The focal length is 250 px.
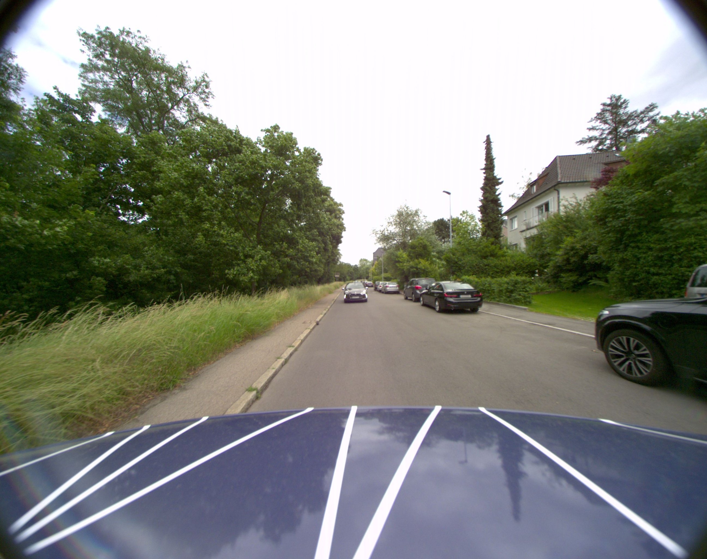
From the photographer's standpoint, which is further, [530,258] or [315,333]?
[530,258]

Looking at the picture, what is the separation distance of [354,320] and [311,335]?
10.9ft

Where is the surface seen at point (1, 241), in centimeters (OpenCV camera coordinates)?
(-994, -113, 698)

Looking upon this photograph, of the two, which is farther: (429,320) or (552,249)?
(552,249)

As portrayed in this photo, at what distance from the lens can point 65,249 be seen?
779 centimetres

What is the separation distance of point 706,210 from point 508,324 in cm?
598

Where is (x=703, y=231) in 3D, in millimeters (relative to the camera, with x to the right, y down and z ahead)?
(10017, -1474, 7145)

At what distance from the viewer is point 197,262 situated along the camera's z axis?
55.0ft

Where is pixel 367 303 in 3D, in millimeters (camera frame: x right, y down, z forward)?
(892, 1496, 17470)

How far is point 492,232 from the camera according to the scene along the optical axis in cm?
2709

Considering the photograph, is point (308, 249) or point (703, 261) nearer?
point (703, 261)

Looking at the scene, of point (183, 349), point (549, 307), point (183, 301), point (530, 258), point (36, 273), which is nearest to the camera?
point (183, 349)

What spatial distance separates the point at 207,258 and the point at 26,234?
1135 cm

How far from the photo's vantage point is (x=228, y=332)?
18.8 ft

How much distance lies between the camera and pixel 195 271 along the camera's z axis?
65.4 ft

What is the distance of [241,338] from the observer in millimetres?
6180

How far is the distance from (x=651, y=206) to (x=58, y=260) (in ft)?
70.9

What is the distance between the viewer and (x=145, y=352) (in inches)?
142

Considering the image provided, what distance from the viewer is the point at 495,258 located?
17435mm

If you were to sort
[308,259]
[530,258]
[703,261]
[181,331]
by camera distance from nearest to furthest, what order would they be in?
1. [181,331]
2. [703,261]
3. [308,259]
4. [530,258]

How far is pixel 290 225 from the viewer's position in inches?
674

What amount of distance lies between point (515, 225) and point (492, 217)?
3968 millimetres

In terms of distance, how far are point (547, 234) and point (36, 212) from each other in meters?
25.8
